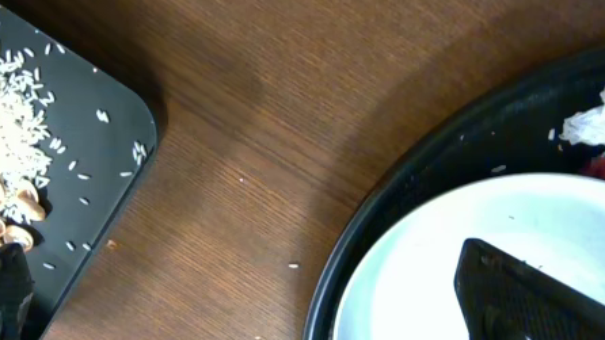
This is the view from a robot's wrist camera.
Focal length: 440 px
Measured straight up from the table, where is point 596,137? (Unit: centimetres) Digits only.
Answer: 1.9
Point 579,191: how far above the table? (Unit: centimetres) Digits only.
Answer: 1.8
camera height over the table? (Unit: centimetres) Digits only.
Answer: 23.2
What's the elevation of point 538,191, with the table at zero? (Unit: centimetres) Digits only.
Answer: 1.6
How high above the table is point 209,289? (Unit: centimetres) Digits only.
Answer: 0.0
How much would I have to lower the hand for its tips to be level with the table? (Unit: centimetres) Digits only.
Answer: 14.3
